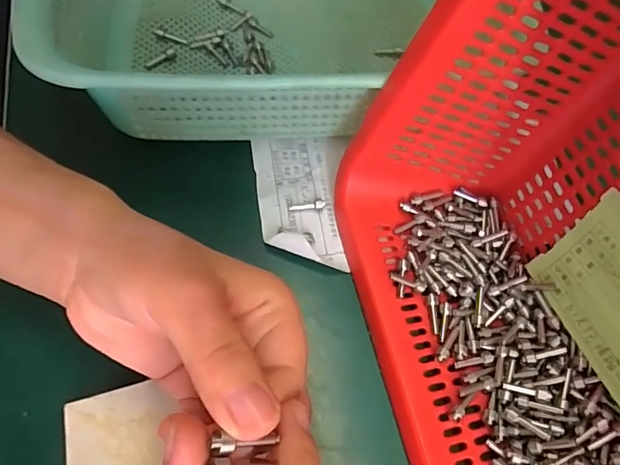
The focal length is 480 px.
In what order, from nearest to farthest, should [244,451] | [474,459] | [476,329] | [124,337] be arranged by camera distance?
1. [244,451]
2. [124,337]
3. [474,459]
4. [476,329]

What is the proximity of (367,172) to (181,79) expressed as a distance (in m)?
0.110

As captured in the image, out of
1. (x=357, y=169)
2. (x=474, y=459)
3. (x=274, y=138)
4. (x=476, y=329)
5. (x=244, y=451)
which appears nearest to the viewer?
(x=244, y=451)

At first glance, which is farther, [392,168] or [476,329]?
[392,168]

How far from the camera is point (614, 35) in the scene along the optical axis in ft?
0.687

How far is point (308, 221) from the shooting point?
300mm

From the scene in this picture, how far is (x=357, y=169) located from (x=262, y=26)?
17.0 cm

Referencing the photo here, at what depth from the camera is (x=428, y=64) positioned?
9.06 inches

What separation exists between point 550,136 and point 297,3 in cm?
23.7

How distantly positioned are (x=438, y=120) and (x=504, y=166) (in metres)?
0.061

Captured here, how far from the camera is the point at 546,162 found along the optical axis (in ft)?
0.867

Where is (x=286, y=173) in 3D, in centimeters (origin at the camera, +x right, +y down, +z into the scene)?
(-1.5, -3.9, 32.0)

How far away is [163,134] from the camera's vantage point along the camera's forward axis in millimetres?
305

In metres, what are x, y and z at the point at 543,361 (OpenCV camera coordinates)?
(0.123, 0.068, 0.236)

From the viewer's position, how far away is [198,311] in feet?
0.505

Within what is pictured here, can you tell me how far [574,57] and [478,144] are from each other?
6.6 cm

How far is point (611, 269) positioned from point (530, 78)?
0.105 m

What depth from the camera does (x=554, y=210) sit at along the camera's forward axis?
25.6 centimetres

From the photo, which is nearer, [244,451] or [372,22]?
[244,451]

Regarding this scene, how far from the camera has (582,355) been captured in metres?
0.227

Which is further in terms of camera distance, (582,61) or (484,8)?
(582,61)

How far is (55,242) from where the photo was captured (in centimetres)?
19.9

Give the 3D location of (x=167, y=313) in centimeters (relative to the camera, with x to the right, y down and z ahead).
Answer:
(-4.4, 2.5, 15.4)
